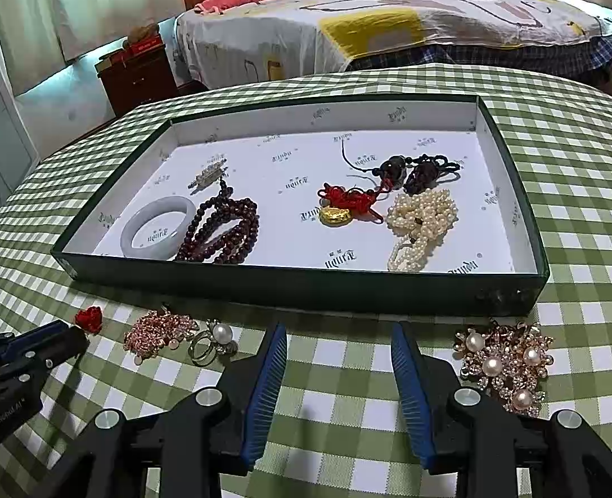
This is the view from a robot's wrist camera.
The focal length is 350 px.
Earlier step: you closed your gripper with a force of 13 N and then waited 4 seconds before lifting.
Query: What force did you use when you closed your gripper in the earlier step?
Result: 13 N
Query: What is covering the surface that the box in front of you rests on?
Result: A green and white checkered cloth
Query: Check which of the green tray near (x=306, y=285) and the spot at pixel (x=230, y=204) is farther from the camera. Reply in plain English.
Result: The spot at pixel (x=230, y=204) is further away.
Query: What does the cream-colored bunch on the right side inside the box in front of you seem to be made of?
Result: It seems to be made of many small pearls or pearl-like beads strung together.
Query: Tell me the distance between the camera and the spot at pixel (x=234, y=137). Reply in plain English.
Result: Around 0.355 m.
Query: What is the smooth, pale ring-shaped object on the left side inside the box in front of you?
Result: A bangle
